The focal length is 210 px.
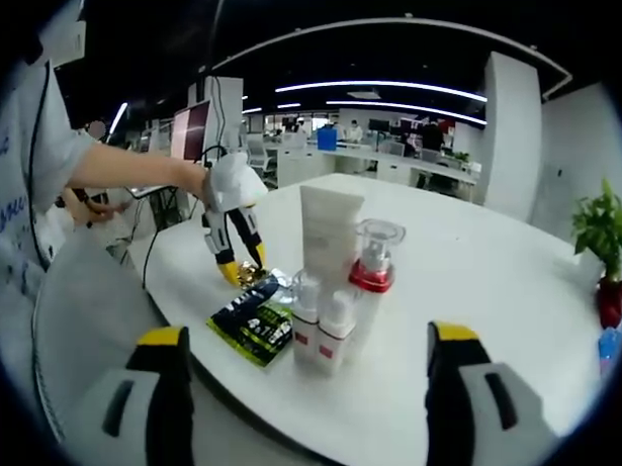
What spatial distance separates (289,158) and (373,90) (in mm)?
3515

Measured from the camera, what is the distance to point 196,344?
0.22 m

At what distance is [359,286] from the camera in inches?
6.58

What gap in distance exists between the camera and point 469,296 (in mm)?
298

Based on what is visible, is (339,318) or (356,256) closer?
(339,318)

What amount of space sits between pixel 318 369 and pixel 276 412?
7.0 centimetres

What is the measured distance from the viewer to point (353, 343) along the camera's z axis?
19.1 cm

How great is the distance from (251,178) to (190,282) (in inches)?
8.64

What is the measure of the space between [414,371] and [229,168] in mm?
338

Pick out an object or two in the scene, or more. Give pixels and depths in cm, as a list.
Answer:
- mask pack (251, 319): 26.6 cm
- tube (331, 234): 18.1 cm

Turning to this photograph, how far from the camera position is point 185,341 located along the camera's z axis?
82 millimetres

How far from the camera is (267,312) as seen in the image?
28.0 cm

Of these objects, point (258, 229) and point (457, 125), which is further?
point (457, 125)

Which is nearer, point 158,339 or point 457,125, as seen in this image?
point 158,339

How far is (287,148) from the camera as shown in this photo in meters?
2.97

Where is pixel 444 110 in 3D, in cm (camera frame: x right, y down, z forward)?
(328.3, -298.8, 379.6)

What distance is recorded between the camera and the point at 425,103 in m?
3.97

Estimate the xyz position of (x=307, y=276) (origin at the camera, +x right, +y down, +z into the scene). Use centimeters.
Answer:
(-0.3, 3.7, 17.9)
